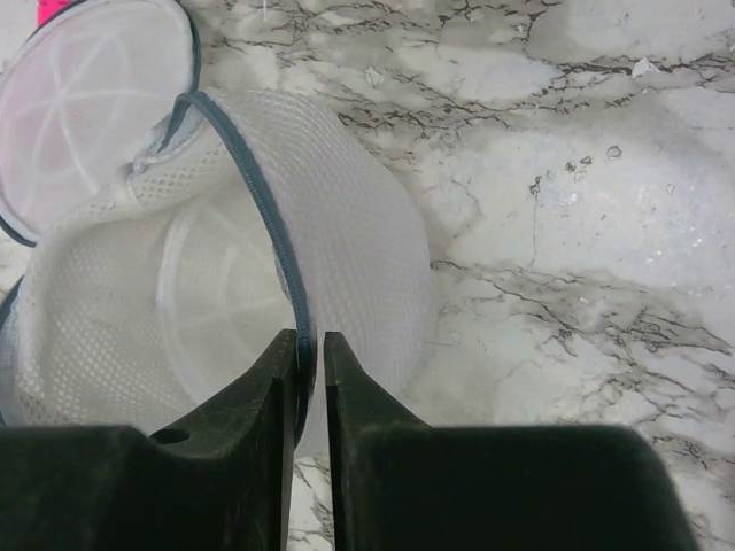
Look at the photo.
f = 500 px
**Question:** Compute the depth of point [471, 129] in camera coordinates.
**Answer:** 24.8 centimeters.

**Question:** Point [552, 285] and point [29, 277]: which one is nearer to the camera?
**Answer:** Point [29, 277] is closest.

**Question:** Is point [130, 171] nearer to the point the photo was taken from than point [124, 137]? Return a boolean.
**Answer:** true

**Question:** Tell me the distance from the viewpoint to point [593, 217].
**Answer:** Approximately 23.7 centimeters.

